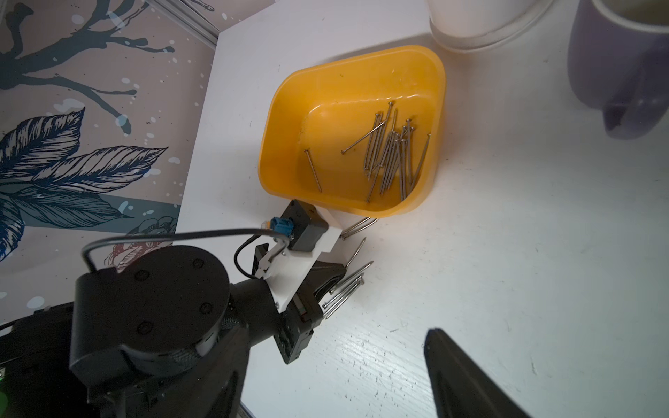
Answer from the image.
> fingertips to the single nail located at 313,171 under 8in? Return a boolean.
false
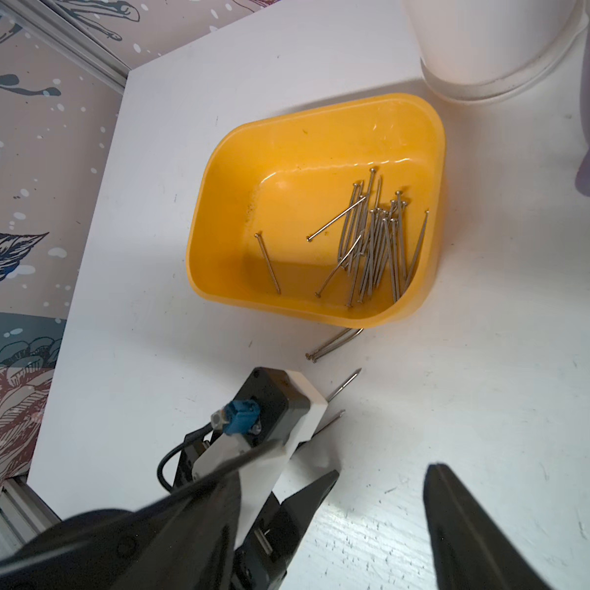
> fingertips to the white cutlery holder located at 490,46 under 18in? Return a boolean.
true
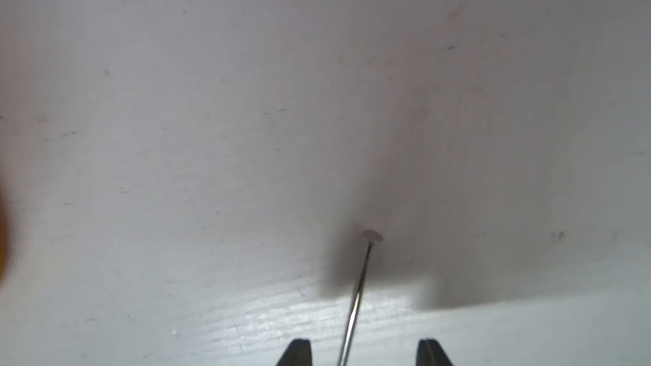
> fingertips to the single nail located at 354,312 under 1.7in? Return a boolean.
true
